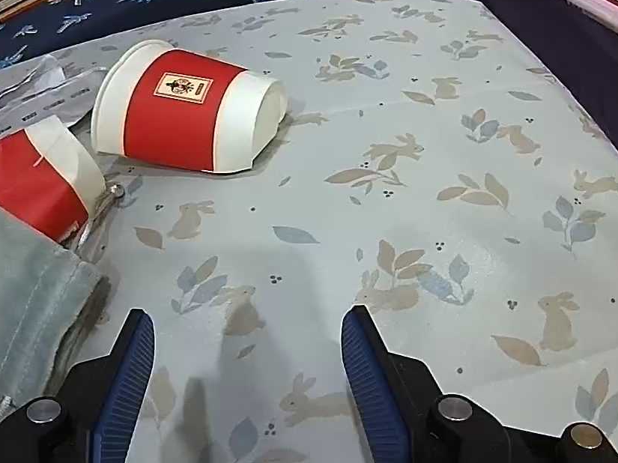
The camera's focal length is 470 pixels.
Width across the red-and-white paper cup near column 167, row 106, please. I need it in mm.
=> 59 millimetres
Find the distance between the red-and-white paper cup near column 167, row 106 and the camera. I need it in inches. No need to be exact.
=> 9 inches
